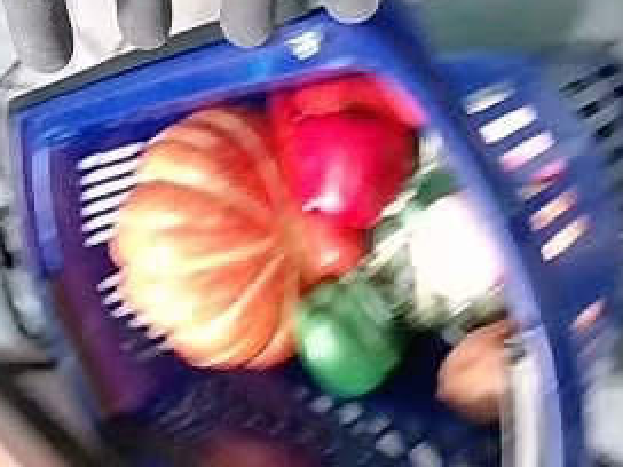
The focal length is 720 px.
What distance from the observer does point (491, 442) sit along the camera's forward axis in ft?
1.636

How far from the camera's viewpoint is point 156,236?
576 millimetres

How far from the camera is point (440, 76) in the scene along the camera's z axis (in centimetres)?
34.6

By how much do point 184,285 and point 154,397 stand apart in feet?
0.428

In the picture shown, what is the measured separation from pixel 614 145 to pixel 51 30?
0.455 meters

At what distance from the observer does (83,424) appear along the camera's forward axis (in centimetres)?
63.0

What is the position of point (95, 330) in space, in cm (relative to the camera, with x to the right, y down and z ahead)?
(-20.3, 9.2, 66.2)

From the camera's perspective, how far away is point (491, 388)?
50.2cm

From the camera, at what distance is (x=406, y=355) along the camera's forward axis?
60.3 centimetres

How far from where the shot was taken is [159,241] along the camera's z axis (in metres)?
0.576

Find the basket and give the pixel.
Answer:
(255, 449)

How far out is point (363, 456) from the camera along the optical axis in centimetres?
52.6

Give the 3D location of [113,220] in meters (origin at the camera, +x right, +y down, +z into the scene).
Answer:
(-0.190, -0.012, 0.675)

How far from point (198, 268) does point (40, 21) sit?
17.17 inches
